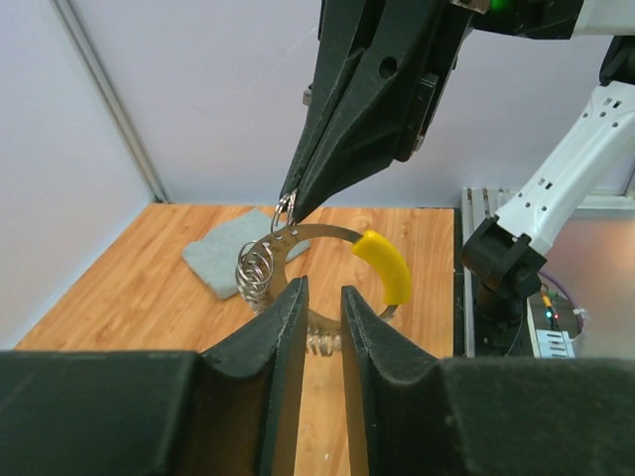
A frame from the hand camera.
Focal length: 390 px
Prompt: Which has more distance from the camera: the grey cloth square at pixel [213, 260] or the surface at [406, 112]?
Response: grey cloth square at pixel [213, 260]

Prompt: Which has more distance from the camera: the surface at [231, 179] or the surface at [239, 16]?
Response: surface at [231, 179]

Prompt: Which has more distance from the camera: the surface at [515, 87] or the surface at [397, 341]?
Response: surface at [515, 87]

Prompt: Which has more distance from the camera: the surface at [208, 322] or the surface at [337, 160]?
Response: surface at [208, 322]

